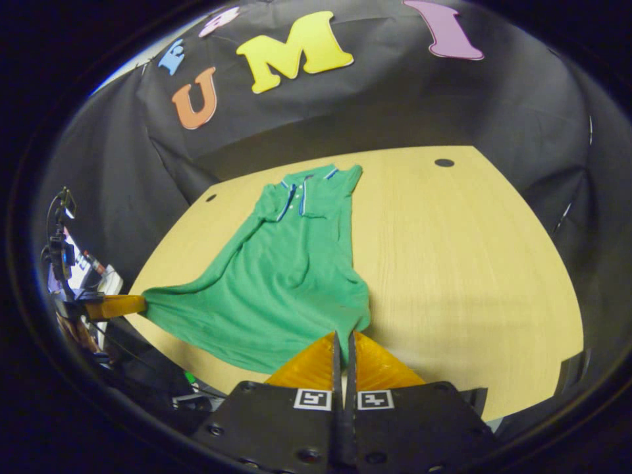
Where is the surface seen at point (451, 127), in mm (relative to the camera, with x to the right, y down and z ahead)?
(394, -389, 455)

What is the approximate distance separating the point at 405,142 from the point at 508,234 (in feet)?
1.537

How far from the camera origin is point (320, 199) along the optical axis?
0.477m

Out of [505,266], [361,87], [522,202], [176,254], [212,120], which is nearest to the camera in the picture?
[505,266]

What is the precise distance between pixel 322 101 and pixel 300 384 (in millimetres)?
689

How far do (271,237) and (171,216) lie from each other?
81.3cm

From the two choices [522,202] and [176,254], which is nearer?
[522,202]

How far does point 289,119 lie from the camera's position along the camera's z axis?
22.95 inches

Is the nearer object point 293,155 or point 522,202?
point 522,202

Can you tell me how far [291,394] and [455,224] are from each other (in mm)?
358

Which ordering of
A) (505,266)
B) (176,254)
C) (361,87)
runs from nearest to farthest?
(505,266), (361,87), (176,254)

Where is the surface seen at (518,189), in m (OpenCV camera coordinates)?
(0.627, -0.182, 0.412)

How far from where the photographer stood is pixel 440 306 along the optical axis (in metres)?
0.215

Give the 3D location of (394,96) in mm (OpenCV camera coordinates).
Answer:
(197, -453, 433)

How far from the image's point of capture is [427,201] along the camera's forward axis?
14.40 inches

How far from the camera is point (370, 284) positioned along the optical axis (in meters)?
0.277

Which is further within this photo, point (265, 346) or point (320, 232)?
point (320, 232)

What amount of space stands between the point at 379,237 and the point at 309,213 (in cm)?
16.6

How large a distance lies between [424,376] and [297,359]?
16.8 cm

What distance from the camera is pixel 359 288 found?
269 millimetres

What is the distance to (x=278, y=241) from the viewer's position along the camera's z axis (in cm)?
40.9

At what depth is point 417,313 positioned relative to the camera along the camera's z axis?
0.727ft

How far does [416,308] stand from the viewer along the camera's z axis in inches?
8.90
